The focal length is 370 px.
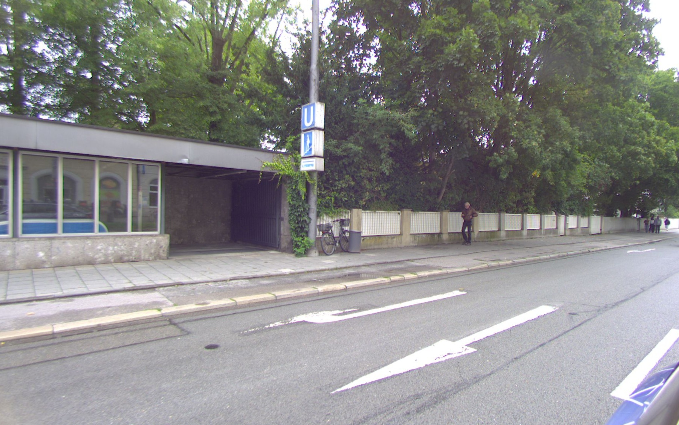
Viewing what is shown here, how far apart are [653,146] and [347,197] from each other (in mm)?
28403

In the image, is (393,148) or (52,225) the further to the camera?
(393,148)

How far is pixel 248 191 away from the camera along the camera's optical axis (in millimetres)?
13665

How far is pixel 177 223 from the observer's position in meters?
13.6

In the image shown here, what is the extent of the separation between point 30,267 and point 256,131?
7.72 meters

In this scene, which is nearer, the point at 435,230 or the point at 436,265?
the point at 436,265

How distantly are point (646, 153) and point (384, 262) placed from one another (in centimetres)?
2914

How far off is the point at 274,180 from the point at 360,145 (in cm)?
309

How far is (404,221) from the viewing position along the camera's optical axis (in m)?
15.2

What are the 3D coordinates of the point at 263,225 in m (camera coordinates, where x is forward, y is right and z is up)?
(12.70, -2.58, -0.42)

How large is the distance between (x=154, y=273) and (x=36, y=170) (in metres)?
6.38

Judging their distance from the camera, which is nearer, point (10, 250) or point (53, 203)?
point (10, 250)

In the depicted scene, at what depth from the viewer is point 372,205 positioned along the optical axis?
14241 millimetres

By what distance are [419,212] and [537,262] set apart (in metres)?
4.88

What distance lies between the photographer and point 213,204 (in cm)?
1445

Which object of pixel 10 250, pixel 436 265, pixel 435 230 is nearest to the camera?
pixel 10 250

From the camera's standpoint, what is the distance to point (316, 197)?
38.4 ft

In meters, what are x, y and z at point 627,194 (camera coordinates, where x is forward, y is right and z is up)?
(38.75, 29.72, 1.85)

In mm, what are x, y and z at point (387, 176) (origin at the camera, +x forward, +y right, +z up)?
(14493, 1877, 1333)

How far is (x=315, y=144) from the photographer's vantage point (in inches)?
420

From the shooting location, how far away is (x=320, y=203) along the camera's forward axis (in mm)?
12295

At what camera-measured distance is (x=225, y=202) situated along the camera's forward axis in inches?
581

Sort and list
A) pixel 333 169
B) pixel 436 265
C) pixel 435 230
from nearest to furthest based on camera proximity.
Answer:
pixel 436 265 < pixel 333 169 < pixel 435 230
